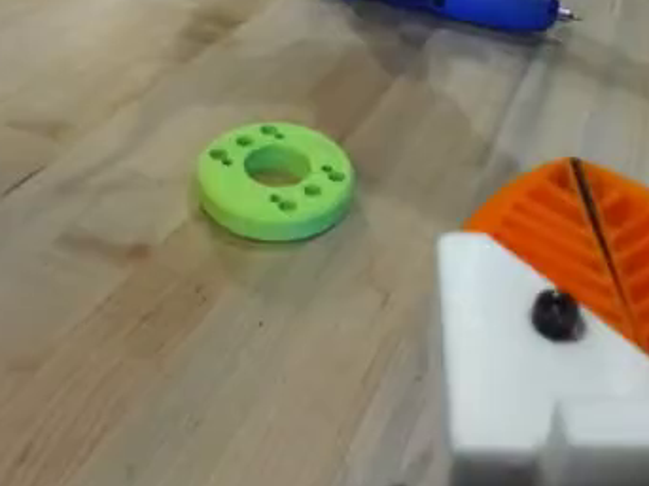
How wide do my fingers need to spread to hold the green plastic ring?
approximately 8.7 cm

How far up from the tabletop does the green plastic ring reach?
approximately 2.0 cm

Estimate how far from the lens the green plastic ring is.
approximately 41.3 cm

